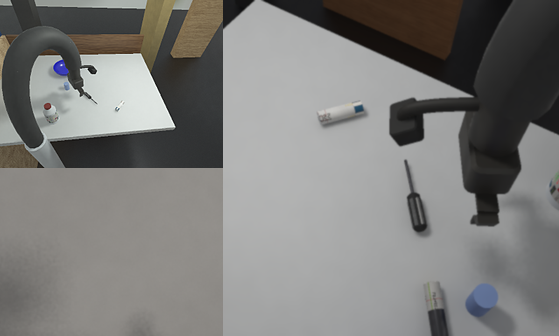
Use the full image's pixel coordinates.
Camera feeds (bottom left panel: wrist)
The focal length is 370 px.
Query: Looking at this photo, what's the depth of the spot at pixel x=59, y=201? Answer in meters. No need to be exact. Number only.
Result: 0.20
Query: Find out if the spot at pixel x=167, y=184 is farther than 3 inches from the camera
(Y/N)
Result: Y
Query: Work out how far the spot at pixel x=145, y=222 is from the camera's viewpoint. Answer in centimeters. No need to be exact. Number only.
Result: 20
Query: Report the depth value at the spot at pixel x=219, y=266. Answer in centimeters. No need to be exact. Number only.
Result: 21
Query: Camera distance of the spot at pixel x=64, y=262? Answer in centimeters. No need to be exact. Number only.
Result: 22
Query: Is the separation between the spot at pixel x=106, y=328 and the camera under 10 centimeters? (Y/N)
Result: N
